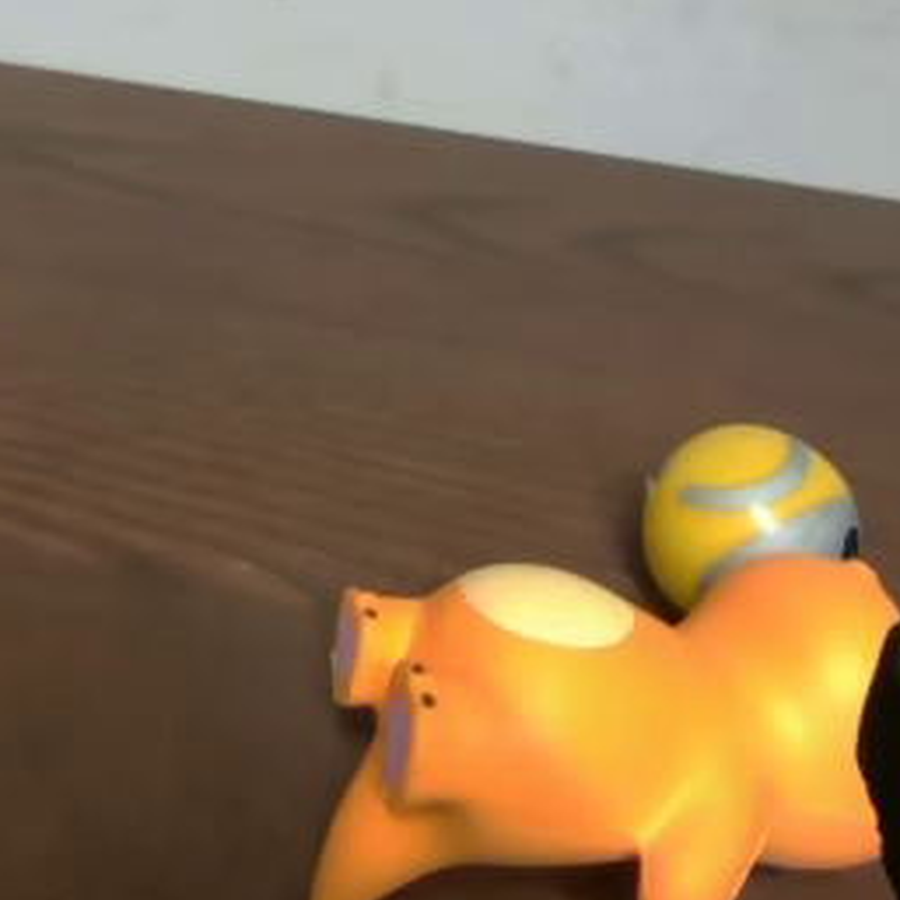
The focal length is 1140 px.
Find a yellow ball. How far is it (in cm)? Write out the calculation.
Position in the image: (754, 502)
Edge pixels: (645, 536), (838, 473)
Apparent size = sqrt((838 - 645)^2 + (536 - 473)^2) = 203 px
Real size ≈ 5.4 cm
Depth = focal length * real size / apparent size = 1140 * 5.4 / 203 = 30.3 cm
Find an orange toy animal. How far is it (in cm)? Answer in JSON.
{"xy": [597, 737], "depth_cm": 22.0}
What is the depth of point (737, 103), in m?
0.576
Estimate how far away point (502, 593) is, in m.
0.243
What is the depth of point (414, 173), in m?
0.566
